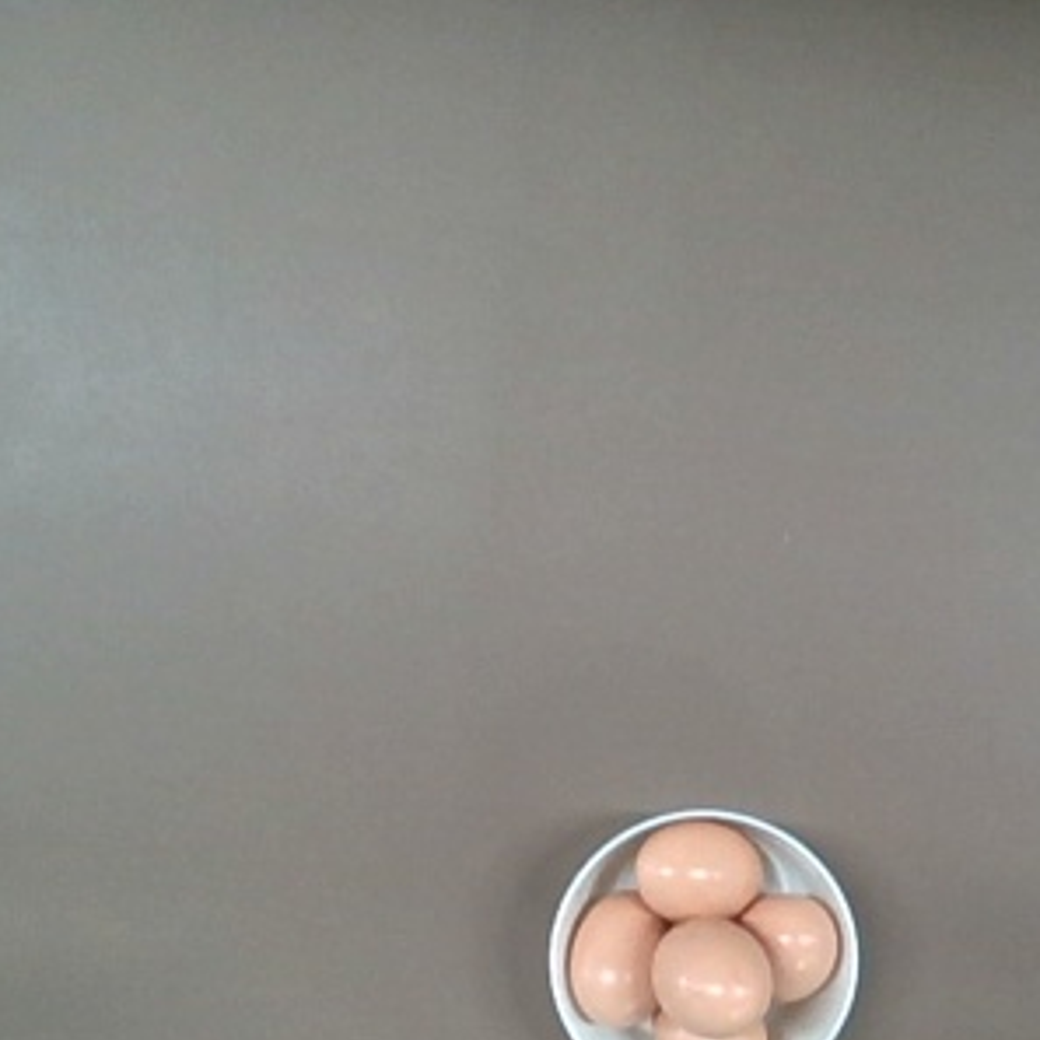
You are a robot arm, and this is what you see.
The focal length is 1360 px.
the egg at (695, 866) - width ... 5 centimetres.
